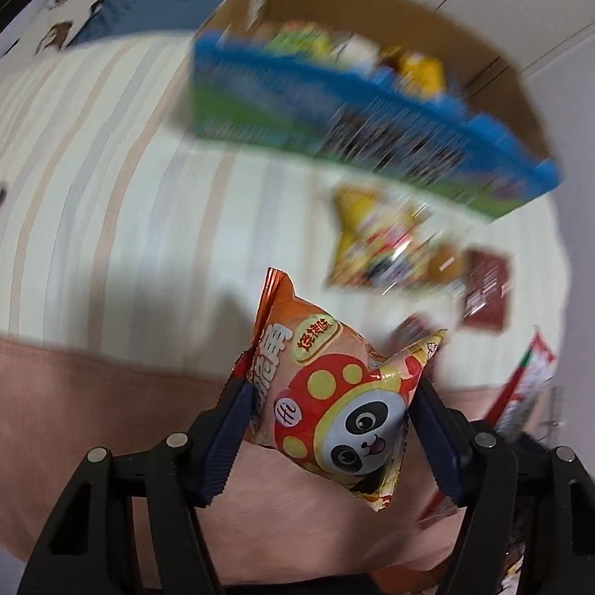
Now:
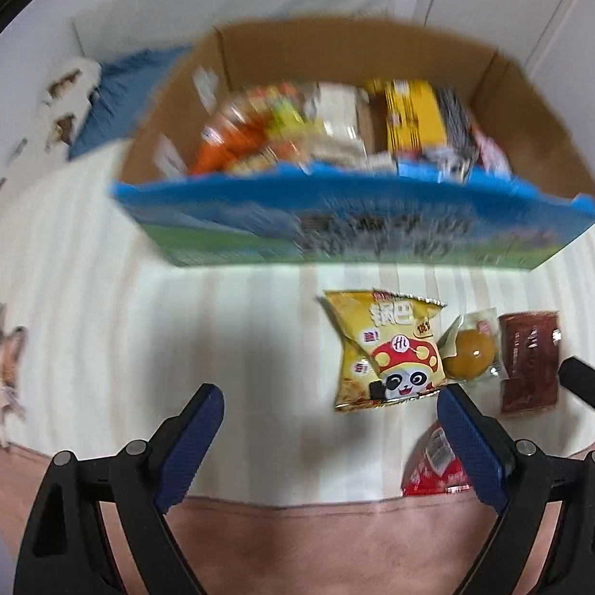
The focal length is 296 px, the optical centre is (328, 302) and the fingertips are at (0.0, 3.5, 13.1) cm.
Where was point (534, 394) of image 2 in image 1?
[486, 317]
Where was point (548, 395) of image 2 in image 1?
[496, 324]
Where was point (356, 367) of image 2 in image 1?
[348, 255]
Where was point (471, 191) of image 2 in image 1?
[470, 131]
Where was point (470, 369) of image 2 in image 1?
[441, 276]
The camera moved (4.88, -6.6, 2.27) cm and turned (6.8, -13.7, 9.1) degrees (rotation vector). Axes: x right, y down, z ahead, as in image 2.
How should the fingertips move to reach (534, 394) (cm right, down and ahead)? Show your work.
Match in image 1: (486, 317)
Lens distortion: too large to triangulate
Depth by eye ≈ 19.7 cm
Right of the camera ≈ 17.5 cm
Down from the camera ≈ 7.8 cm
Offset = (right, down, depth) - fingertips = (17.5, 7.8, 19.7) - (0.0, 3.5, 13.1) = (17.5, 4.3, 6.6) cm
If I closed now, would that point be between the fingertips? no
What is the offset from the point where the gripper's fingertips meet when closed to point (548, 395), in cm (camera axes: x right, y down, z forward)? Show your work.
Match in image 1: (496, 324)
Lens distortion: too large to triangulate
Depth by eye ≈ 19.5 cm
Right of the camera ≈ 19.1 cm
Down from the camera ≈ 8.1 cm
Offset = (right, down, depth) - fingertips = (19.1, 8.1, 19.5) - (0.0, 3.5, 13.1) = (19.1, 4.6, 6.4) cm
If I closed now, would that point be between the fingertips? no
